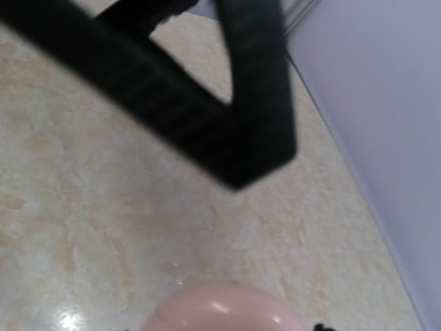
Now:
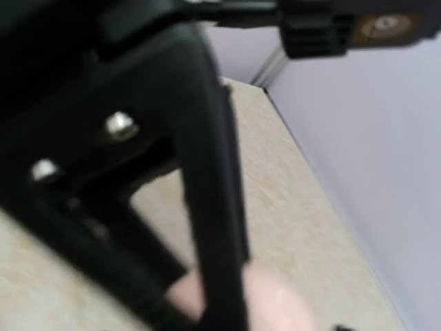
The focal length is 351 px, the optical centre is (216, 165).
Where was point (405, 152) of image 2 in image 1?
[429, 119]
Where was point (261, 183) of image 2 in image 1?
hidden
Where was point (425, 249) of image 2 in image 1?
out of view
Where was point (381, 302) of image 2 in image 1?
[390, 274]
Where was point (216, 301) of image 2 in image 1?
moved
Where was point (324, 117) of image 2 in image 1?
[345, 75]
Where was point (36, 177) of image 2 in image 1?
out of view
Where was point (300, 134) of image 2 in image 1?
[319, 91]
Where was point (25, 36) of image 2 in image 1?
out of view
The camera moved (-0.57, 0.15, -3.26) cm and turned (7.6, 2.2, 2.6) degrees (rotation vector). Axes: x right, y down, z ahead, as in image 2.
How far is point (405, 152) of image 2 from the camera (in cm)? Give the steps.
Match in image 1: (429, 119)
Lens distortion: too large to triangulate
Depth ≈ 61.0 cm
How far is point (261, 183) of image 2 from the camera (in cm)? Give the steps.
Match in image 1: hidden, so can't triangulate
Depth ≈ 59.8 cm
